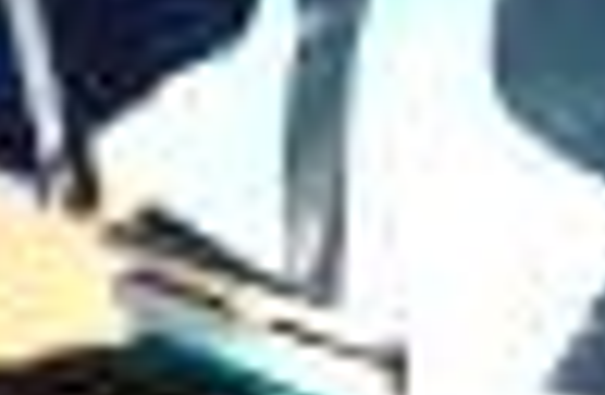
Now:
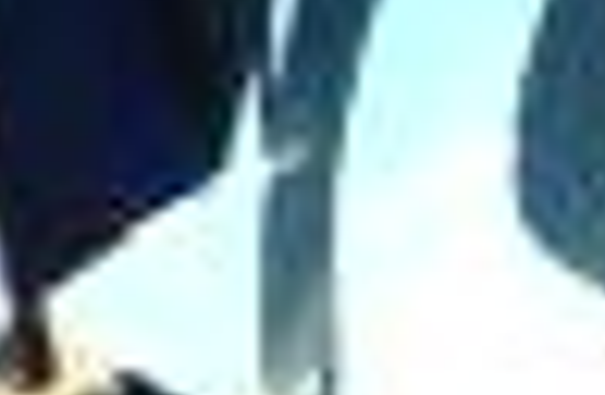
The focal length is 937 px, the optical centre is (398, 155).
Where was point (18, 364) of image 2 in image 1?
[65, 190]
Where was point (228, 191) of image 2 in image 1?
[257, 49]
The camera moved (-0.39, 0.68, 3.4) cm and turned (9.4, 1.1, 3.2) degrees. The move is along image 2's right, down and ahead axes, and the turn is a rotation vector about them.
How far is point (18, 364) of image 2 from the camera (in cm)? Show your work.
In image 1: (65, 190)
Lens distortion: too large to triangulate
Depth ≈ 22.4 cm
